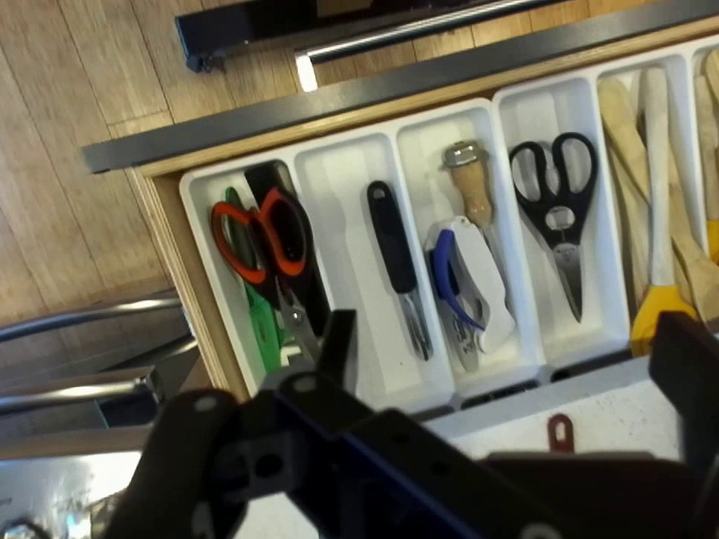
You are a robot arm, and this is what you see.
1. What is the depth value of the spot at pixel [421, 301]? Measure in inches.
roughly 21.3 in
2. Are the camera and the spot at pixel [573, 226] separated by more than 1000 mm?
no
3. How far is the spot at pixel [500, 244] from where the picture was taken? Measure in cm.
roughly 52.5 cm
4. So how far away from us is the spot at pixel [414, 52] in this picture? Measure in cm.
roughly 43.8 cm
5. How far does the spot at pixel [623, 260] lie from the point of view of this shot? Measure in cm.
roughly 53.5 cm
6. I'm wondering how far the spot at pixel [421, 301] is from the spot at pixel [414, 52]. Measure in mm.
roughly 230 mm
